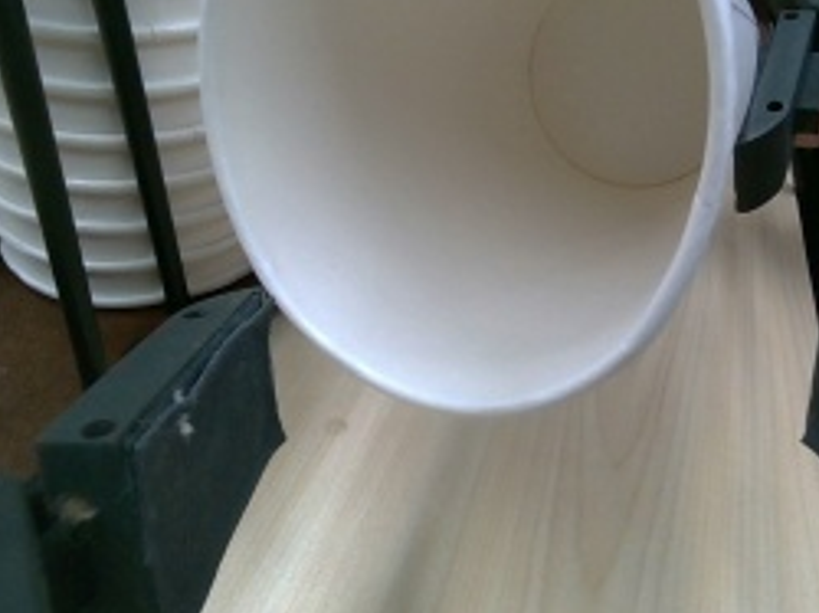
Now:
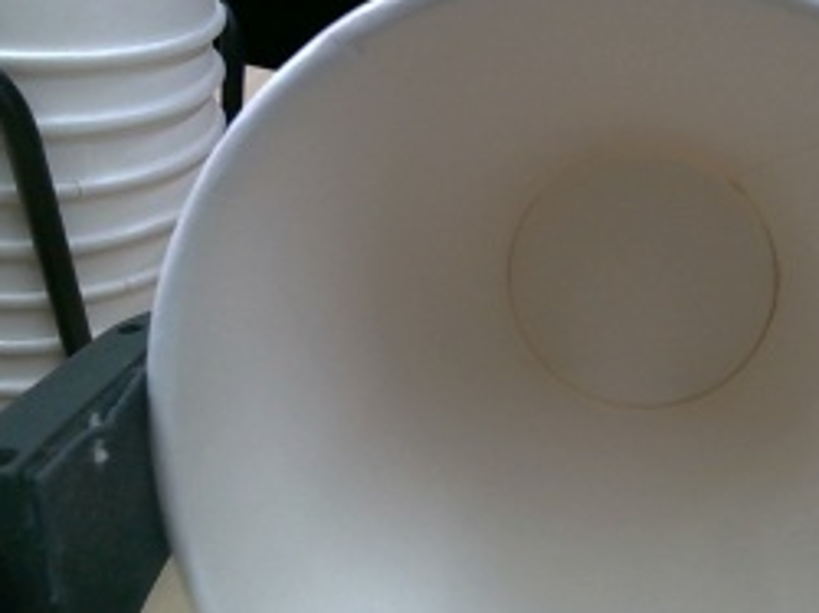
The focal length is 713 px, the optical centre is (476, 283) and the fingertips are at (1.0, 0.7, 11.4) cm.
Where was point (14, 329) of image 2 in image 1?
[96, 170]
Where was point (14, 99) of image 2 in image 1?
out of view
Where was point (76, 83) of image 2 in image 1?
out of view
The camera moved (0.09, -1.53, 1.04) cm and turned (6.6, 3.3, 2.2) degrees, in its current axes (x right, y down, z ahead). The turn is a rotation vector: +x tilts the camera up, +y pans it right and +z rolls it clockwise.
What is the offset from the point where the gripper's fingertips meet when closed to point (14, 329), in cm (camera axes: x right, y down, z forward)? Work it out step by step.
In image 1: (96, 170)
Lens distortion: small
Without the rotation = (96, 170) rotated by (-6.6, -3.3, -2.2) degrees = (43, 266)
Shift in y = 266 - 329 = -63 px
Pixels from centre = 266 - 283 = -17 px
Depth = (focal length * move down - pixels from centre * move ahead) / shift = (713 * (-1.53) - (-17) * 1.04) / (-63) = (-1090.89 - (-17.68)) / (-63) = -1073.21 / (-63) = 17.0 cm
Right of the camera = (x - centre x) * depth / focal length = (14 - 476) * 17.0 / 713 = -11.0 cm
Down from the camera = (y - centre y) * depth / focal length = (329 - 283) * 17.0 / 713 = 1.1 cm
From the fingertips = (right, down, depth) - fingertips = (-11.0, 1.1, 17.0) - (1.0, 0.7, 11.4) = (-12.0, 0.4, 5.6) cm
If I closed now, would that point be between the fingertips? no
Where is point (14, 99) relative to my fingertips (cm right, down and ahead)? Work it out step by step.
In image 1: out of view, so can't triangulate
Depth by eye ~ 13.5 cm
Right of the camera = (x - centre x) * depth / focal length = (14 - 476) * 13.5 / 713 = -8.7 cm
Down from the camera = (y - centre y) * depth / focal length = (99 - 283) * 13.5 / 713 = -3.5 cm
From the fingertips = (right, down, depth) - fingertips = (-8.7, -3.5, 13.5) - (1.0, 0.7, 11.4) = (-9.7, -4.2, 2.1) cm
If I closed now, would that point be between the fingertips? no
